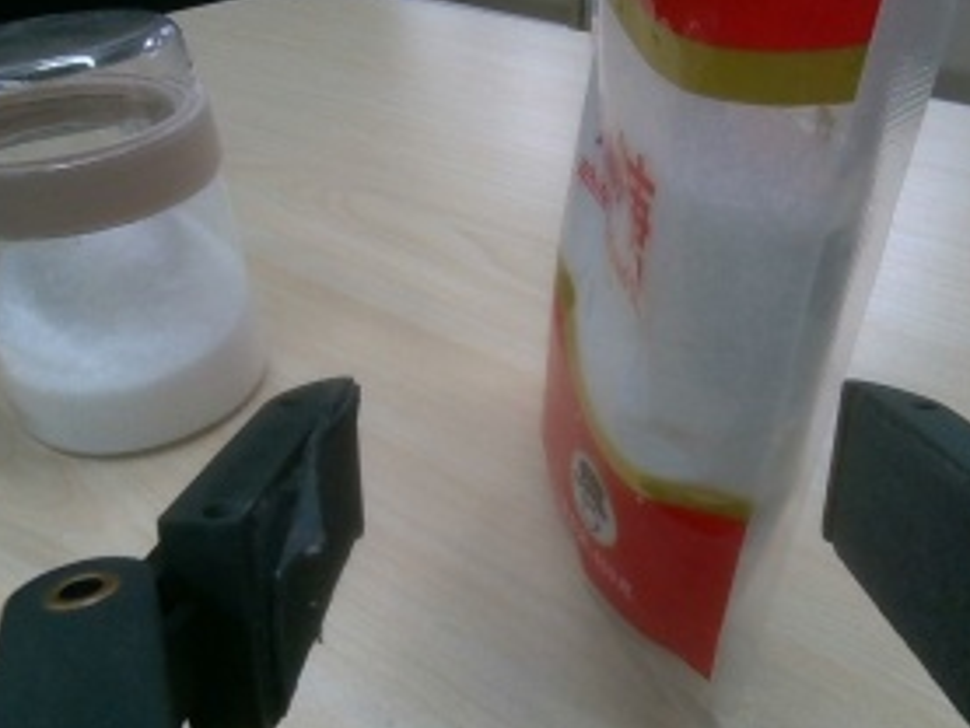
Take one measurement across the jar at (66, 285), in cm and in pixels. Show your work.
Physical span: about 12.8 cm
Opposite edges: (13, 24), (101, 452)
Span in pixels = sqrt((101 - 13)^2 + (452 - 24)^2) = 437 px
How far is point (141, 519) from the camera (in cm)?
21.5
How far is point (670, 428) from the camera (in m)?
0.127
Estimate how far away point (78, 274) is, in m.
0.194
